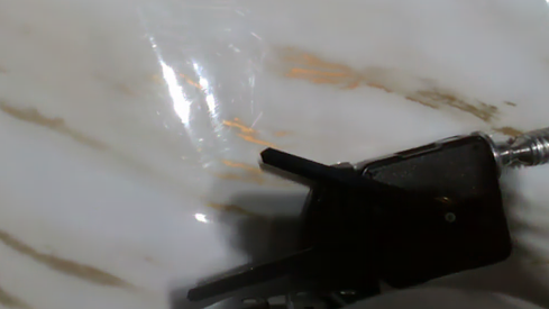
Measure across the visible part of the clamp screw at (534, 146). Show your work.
Physical span ≈ 1.5 cm
Endpoints: (531, 131), (538, 164)
Apparent span = √((538 - 531)² + (164 - 131)²) = 34 px
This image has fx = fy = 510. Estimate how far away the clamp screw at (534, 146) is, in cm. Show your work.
Distance = focal length × physical span / apparent span = 510 × 1.5 / 34 = 22.5 cm
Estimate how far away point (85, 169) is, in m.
0.24
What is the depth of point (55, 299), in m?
0.24
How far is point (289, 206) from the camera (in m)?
0.24
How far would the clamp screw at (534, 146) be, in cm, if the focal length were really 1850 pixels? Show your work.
Distance = focal length × physical span / apparent span = 1850 × 1.5 / 34 = 81.6 cm
